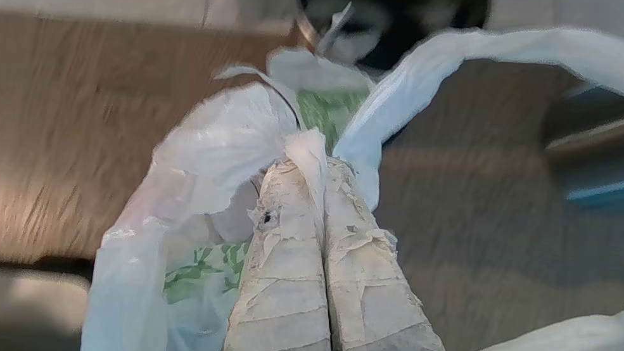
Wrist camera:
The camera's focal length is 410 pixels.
Estimate the distance between the camera and the surface at (457, 101). I need it in inches. Just the number.

29.5

Camera distance of the surface at (453, 85) (inches)? Just the number.

29.6

From where the camera is, is the surface at (33, 241) the more distant one compared to the surface at (605, 11)?

No

how far apart the surface at (457, 101) and the surface at (605, 11)
I need it in inches. Just the number.

13.0

What depth does the camera see the surface at (526, 270) at (inches)? Just the number.

28.1

